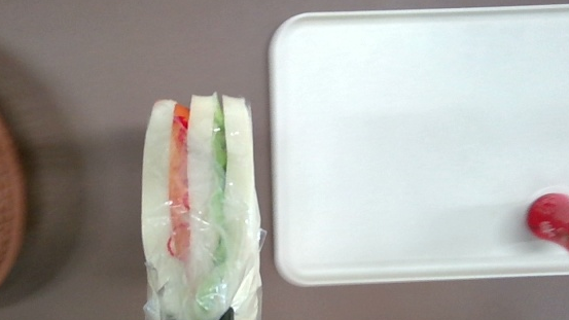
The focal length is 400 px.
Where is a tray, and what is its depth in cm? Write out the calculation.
Location: (407, 134)
Edges: (424, 10), (433, 280)
Span in pixels = √((433 − 424)² + (280 − 10)²) = 270 px
Physical span ≈ 27.2 cm
Depth = focal length × physical span / span in pixels = 400 × 27.2 / 270 = 40.3 cm
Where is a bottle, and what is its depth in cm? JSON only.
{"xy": [554, 217], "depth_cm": 38.5}
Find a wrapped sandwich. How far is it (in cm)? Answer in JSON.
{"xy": [200, 224], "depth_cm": 15.4}
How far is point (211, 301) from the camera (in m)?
0.143
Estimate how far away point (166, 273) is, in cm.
14.6
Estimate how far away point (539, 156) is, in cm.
39.8
